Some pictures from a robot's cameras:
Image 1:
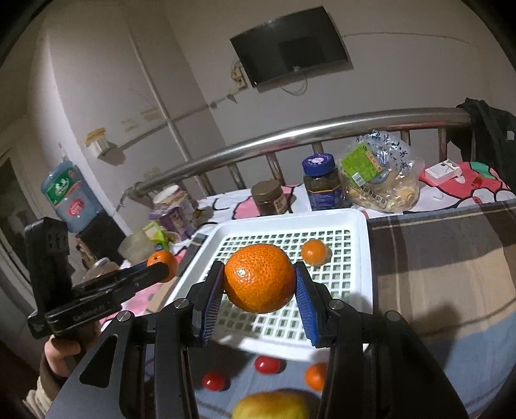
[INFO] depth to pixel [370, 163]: 0.313 meters
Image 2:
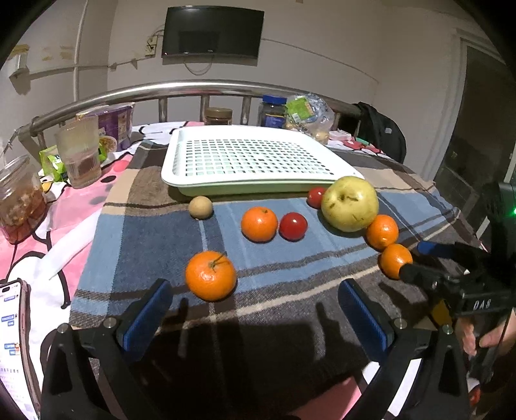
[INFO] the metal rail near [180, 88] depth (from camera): 0.492 meters
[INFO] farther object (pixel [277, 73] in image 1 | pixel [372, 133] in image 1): pixel [277, 73] in image 1
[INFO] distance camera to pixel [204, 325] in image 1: 0.066 meters
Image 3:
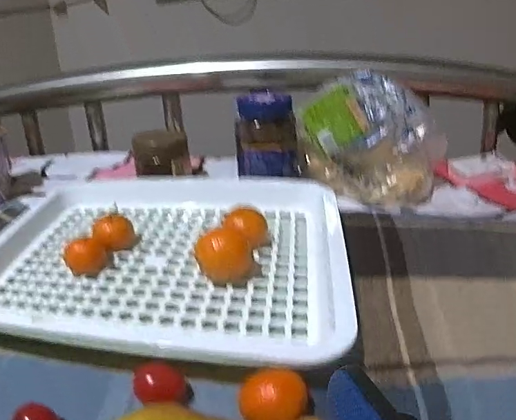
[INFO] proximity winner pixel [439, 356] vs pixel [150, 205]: pixel [439, 356]
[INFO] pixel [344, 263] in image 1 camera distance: 0.272 meters
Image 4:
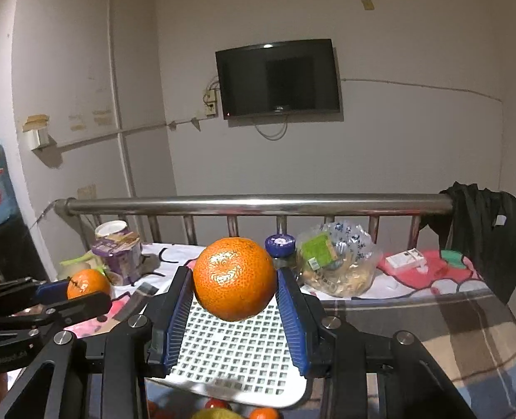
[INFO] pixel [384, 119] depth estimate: 1.459 meters
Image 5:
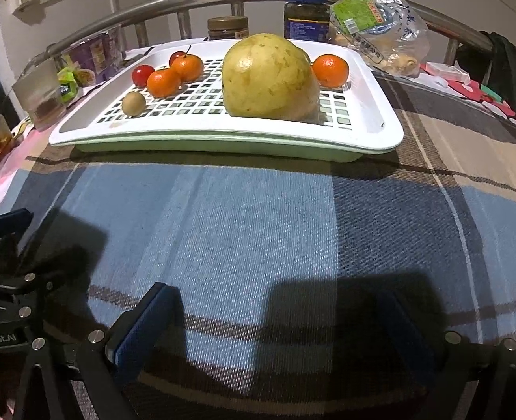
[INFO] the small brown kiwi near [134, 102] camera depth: 0.193 meters
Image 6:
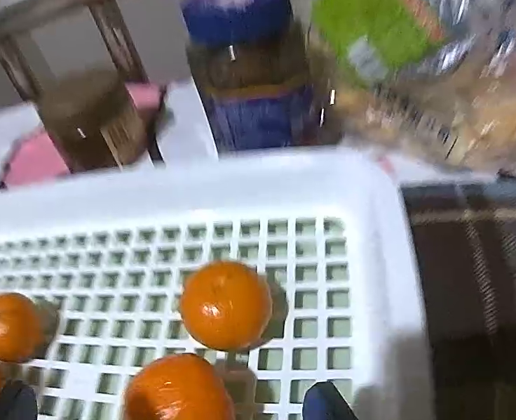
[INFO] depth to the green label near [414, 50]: 0.237 meters
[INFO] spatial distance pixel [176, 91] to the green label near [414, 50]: 0.240 meters
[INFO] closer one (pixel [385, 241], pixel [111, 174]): pixel [385, 241]
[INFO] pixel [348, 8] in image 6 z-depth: 0.241 meters
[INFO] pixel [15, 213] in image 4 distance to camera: 0.759 meters
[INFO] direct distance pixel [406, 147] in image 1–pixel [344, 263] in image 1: 0.242 meters
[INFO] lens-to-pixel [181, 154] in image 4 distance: 1.851 meters
